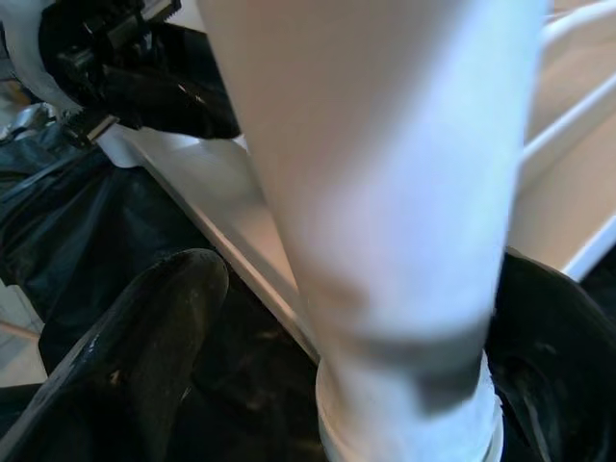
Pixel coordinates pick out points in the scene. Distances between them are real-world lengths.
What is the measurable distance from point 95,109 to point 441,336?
0.149 metres

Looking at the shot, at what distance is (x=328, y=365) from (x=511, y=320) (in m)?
0.038

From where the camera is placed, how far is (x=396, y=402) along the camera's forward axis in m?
0.074

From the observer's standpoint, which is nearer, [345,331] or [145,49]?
[345,331]

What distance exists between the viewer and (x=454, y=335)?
0.066m

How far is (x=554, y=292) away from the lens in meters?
0.063

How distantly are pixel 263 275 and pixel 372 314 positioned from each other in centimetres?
12.5

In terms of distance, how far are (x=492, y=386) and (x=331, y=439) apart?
0.041 meters

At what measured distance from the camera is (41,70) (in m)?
0.144

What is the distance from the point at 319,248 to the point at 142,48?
0.421ft

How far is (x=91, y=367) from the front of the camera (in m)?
0.058

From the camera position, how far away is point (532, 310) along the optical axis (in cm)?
6.4

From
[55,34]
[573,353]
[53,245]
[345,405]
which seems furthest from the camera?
[53,245]

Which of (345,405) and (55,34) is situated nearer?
(345,405)

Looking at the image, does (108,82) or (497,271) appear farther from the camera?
(108,82)

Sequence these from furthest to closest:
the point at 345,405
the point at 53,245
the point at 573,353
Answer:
the point at 53,245
the point at 345,405
the point at 573,353

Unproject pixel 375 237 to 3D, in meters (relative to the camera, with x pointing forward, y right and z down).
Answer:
(0.058, 0.010, 0.002)

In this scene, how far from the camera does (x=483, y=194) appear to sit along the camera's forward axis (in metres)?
0.058

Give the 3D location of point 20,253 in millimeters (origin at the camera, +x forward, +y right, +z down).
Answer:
(269, -201, 19)

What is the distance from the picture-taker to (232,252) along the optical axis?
201 mm

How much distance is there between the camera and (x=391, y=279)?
60mm

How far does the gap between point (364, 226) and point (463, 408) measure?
45mm

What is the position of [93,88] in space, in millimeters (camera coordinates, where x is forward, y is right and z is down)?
(142, -79, -51)
